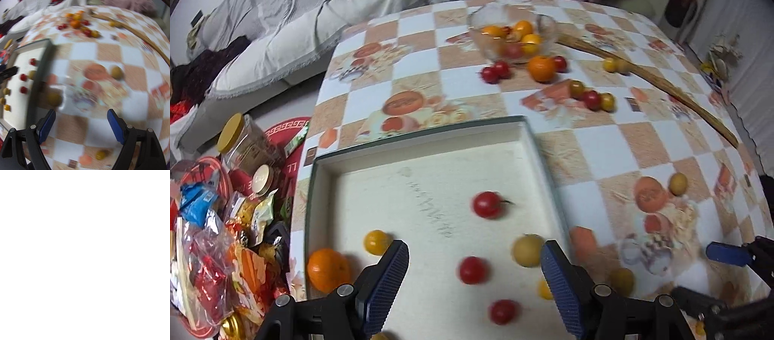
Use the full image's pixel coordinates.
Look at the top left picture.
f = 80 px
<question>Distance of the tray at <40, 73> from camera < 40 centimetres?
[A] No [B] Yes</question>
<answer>B</answer>
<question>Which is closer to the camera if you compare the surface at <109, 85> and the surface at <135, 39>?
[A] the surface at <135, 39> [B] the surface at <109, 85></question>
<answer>B</answer>
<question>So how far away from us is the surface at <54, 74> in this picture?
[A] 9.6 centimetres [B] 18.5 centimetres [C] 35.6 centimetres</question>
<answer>B</answer>
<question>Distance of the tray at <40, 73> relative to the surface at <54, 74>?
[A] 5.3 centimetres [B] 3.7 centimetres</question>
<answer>B</answer>
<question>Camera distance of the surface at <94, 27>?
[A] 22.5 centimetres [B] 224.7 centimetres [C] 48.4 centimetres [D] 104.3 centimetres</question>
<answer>A</answer>
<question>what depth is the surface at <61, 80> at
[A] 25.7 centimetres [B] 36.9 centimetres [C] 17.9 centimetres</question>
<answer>C</answer>
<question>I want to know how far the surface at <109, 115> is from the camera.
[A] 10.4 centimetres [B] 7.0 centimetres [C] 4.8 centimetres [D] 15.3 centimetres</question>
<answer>A</answer>
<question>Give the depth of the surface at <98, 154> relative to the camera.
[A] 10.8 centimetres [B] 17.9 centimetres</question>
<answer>A</answer>
